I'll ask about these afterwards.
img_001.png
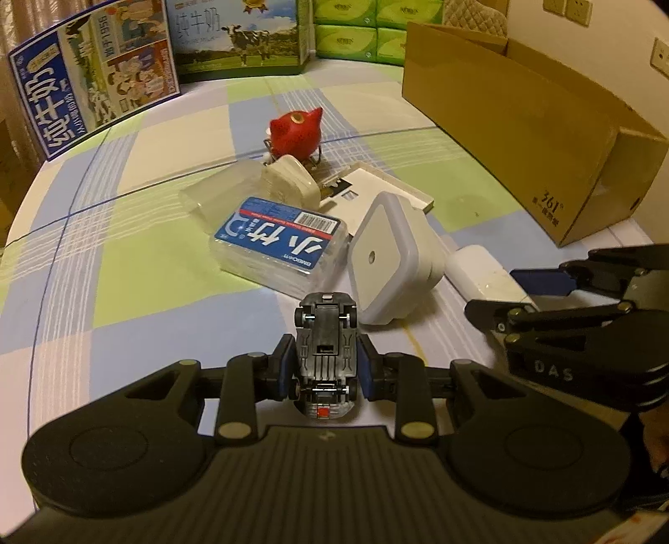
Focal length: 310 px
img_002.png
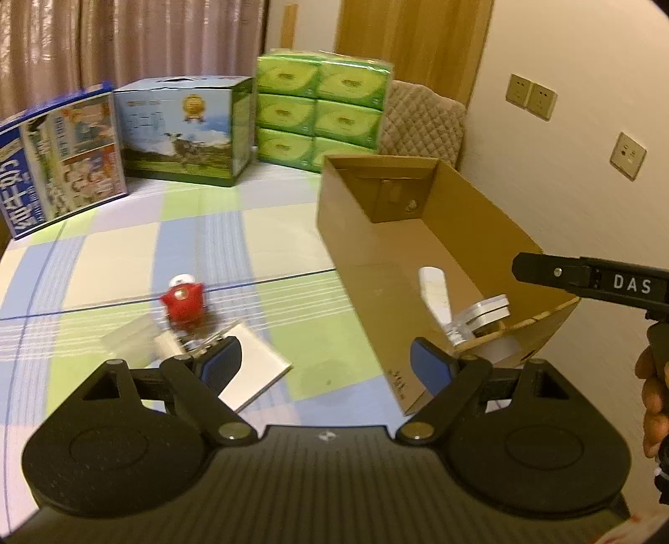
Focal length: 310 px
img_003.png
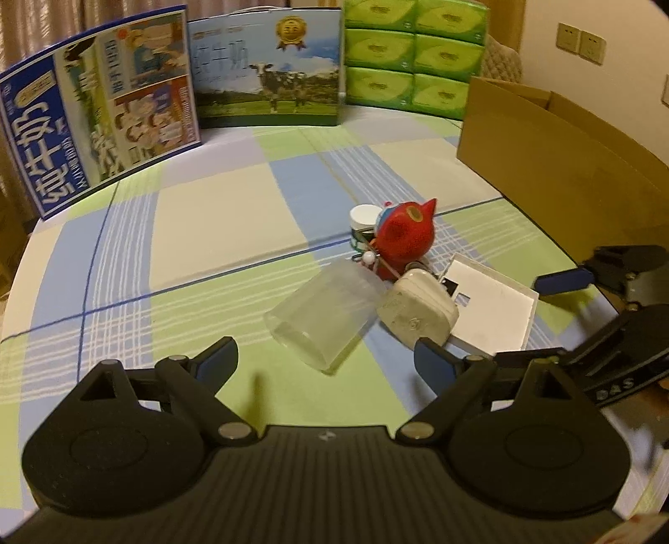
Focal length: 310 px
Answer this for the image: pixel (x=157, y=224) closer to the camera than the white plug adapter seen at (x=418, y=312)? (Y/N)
N

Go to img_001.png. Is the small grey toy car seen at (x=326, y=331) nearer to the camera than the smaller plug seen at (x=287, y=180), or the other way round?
Closer: the small grey toy car

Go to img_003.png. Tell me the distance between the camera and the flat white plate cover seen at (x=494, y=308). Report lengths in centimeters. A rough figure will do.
It's roughly 23 centimeters from the lens.

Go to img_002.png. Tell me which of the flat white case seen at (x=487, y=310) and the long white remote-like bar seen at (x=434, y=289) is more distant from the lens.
Looks like the long white remote-like bar.

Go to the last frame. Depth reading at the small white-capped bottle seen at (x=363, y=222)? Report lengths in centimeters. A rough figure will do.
It's about 26 centimeters away.

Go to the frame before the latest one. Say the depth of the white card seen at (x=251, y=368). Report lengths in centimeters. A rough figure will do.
Roughly 32 centimeters.

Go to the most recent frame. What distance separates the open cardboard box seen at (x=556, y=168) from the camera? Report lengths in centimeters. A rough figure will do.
Roughly 25 centimeters from the viewpoint.

